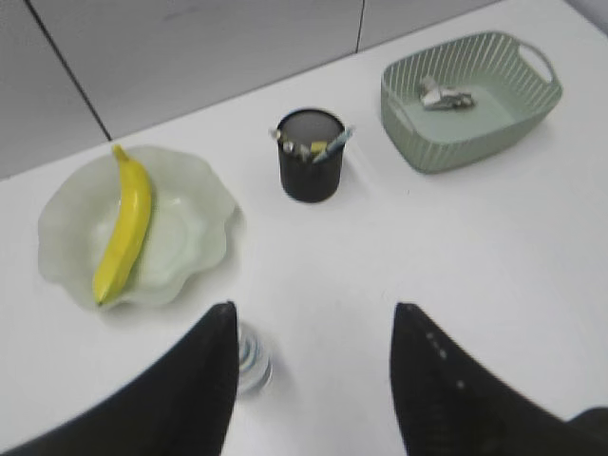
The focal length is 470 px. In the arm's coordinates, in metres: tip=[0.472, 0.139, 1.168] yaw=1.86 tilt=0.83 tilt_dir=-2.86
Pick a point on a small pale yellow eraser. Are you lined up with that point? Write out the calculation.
Small pale yellow eraser: pixel (317, 146)
Spot straight below the gripper: (301, 420)
Offset right in the picture ≈ 0.014 m
Offset up in the picture ≈ 0.284 m
Picture right, in the arm's axes = (cos(yaw), sin(yaw)) = (cos(1.86), sin(1.86)) = (-0.285, 0.958)
Picture up, in the arm's axes = (-sin(yaw), cos(yaw)) = (-0.958, -0.285)
Move = offset right × picture right + offset up × picture up = 0.014 × (-0.285, 0.958) + 0.284 × (-0.958, -0.285) = (-0.276, -0.068) m
New position = tip + move = (0.472, 0.139) + (-0.276, -0.068) = (0.196, 0.071) m
Distance to move = √((-0.276)² + (-0.068)²) = 0.284 m
Lined up (within 0.02 m)? 0.284 ≥ 0.02, so no
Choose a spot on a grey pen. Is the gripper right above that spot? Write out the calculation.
Grey pen: pixel (347, 133)
Spot straight below the gripper: (301, 420)
Offset right in the picture ≈ 0.044 m
Offset up in the picture ≈ 0.278 m
Picture right, in the arm's axes = (cos(yaw), sin(yaw)) = (cos(1.86), sin(1.86)) = (-0.285, 0.958)
Picture up, in the arm's axes = (-sin(yaw), cos(yaw)) = (-0.958, -0.285)
Move = offset right × picture right + offset up × picture up = 0.044 × (-0.285, 0.958) + 0.278 × (-0.958, -0.285) = (-0.279, -0.037) m
New position = tip + move = (0.472, 0.139) + (-0.279, -0.037) = (0.193, 0.102) m
Distance to move = √((-0.279)² + (-0.037)²) = 0.281 m
Lined up (within 0.02 m)? 0.281 ≥ 0.02, so no
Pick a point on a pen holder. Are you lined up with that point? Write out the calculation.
Pen holder: pixel (309, 182)
Spot straight below the gripper: (301, 420)
Offset right in the picture ≈ 0.005 m
Offset up in the picture ≈ 0.256 m
Picture right, in the arm's axes = (cos(yaw), sin(yaw)) = (cos(1.86), sin(1.86)) = (-0.285, 0.958)
Picture up, in the arm's axes = (-sin(yaw), cos(yaw)) = (-0.958, -0.285)
Move = offset right × picture right + offset up × picture up = 0.005 × (-0.285, 0.958) + 0.256 × (-0.958, -0.285) = (-0.247, -0.068) m
New position = tip + move = (0.472, 0.139) + (-0.247, -0.068) = (0.225, 0.071) m
Distance to move = √((-0.247)² + (-0.068)²) = 0.256 m
Lined up (within 0.02 m)? 0.256 ≥ 0.02, so no
